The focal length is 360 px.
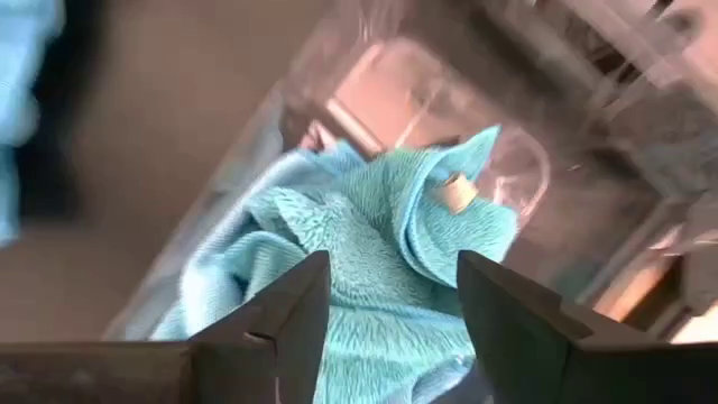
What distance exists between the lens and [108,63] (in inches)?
8.22

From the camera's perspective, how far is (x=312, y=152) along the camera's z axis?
225 millimetres

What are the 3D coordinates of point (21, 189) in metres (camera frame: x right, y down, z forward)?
(-0.196, -0.009, 0.208)

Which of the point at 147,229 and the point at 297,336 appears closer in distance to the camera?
the point at 297,336

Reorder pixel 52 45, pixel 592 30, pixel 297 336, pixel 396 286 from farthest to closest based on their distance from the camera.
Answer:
pixel 592 30, pixel 52 45, pixel 396 286, pixel 297 336

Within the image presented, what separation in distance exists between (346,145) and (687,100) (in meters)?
0.228

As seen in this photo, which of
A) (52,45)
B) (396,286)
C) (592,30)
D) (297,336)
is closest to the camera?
(297,336)

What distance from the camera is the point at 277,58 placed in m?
0.222

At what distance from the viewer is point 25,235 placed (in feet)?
0.690

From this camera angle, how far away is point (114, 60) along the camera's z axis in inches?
8.23

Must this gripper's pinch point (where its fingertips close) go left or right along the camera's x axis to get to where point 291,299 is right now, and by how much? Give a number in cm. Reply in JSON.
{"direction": "left", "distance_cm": 2.5}

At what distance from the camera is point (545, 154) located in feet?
0.803

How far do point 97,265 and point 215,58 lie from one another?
0.143m

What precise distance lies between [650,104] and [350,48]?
0.205m

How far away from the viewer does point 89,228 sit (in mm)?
214

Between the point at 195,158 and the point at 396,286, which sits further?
the point at 195,158

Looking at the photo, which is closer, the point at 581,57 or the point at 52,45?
the point at 52,45

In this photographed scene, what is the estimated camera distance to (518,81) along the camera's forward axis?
0.241 m

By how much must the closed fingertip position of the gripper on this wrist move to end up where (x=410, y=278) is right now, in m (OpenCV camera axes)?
(0.012, 0.016, 0.059)

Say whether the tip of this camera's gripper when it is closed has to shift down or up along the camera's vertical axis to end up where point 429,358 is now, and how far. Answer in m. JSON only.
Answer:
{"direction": "down", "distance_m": 0.046}

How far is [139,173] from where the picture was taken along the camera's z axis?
216mm

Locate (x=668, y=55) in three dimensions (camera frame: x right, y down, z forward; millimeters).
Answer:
(203, -99, 239)

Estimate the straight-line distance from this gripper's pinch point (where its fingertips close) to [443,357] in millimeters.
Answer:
67

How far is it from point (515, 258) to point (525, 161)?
67 mm

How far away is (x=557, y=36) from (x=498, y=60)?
0.139ft

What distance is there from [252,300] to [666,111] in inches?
11.65

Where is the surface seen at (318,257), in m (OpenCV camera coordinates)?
(-0.012, 0.014, 0.100)
